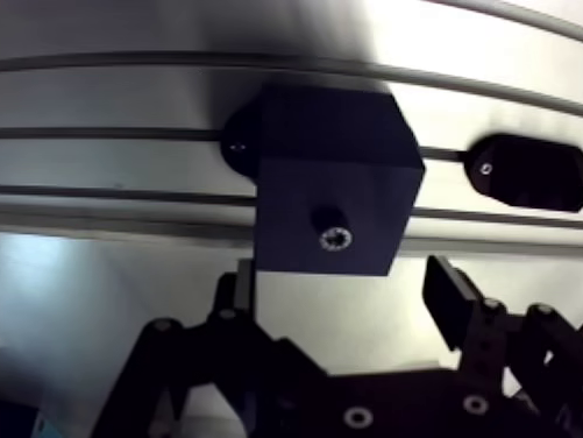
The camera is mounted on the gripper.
**quick q: the dark cube-shaped block at (x=333, y=175) farther from cam than the small black oblong holder at (x=530, y=170)? True or false?**
false

**am i right that the spot at (x=498, y=227) is further from camera than the spot at (x=305, y=142)
True or false?**
true

**Distance to the spot at (x=263, y=292) exceeds distance to the spot at (x=468, y=71) by how much? Measure in inches. Use a full sentence.**
Relative to the camera, the spot at (x=263, y=292) is deeper than the spot at (x=468, y=71) by 4.8 inches.

**What's the range from the camera to the spot at (x=335, y=192)? Measure in inches. Use a full sentence.**
The z-distance from the camera to the spot at (x=335, y=192) is 7.9 inches.

**Find which of the spot at (x=407, y=191) and the spot at (x=86, y=149) lies farther from the camera. Use a full sentence.**
Depth comparison of the spot at (x=407, y=191) and the spot at (x=86, y=149): the farther is the spot at (x=86, y=149).

**If you stretched a string from the dark cube-shaped block at (x=333, y=175) straight to the small black oblong holder at (x=530, y=170), how long would it be? Measure in inches. Use a full sentence.**
The straight-line distance between the dark cube-shaped block at (x=333, y=175) and the small black oblong holder at (x=530, y=170) is 5.7 inches.

